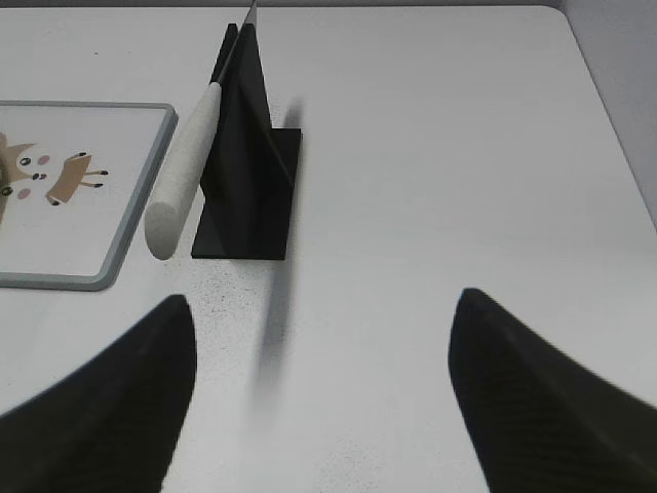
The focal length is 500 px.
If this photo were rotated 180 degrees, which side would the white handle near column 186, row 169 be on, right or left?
Right
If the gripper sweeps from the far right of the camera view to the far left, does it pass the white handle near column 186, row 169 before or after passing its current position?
After
